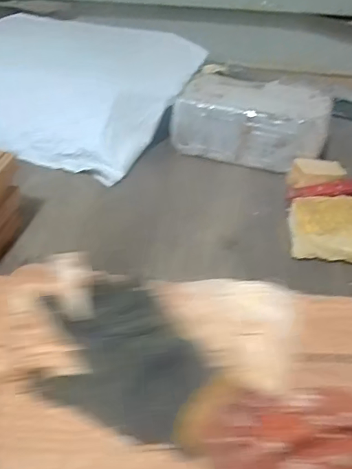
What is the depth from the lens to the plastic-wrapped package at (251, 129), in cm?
76.3
